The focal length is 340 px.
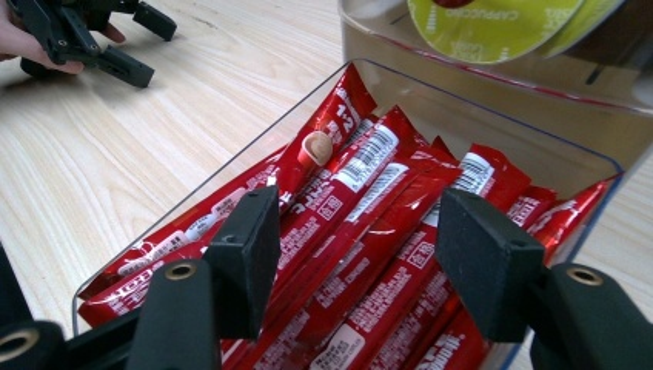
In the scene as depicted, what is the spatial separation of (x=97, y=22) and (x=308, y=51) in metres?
0.216

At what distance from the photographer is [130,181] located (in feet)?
0.786

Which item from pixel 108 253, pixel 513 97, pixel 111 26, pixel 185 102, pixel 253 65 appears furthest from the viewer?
pixel 111 26

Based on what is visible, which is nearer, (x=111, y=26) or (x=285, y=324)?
(x=285, y=324)

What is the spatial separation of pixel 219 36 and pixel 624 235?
401 mm

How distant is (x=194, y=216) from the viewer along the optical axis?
0.422 feet

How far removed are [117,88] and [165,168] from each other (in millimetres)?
140

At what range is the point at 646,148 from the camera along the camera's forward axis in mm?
101

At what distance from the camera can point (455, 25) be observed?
0.111 metres

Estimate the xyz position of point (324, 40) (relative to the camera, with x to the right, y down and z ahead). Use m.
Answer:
(-0.002, -0.150, 0.349)

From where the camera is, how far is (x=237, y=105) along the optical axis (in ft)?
0.956

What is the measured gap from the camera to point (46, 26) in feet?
0.889

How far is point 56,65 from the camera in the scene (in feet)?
0.975

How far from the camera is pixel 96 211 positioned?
224mm

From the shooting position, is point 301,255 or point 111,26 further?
point 111,26

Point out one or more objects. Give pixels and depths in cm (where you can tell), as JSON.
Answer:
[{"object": "red stick sachets", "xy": [370, 232], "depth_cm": 10.5}, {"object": "clear tray", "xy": [233, 173]}]

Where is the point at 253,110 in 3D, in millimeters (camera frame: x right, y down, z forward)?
(-62, -63, 285)

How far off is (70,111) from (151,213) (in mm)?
169
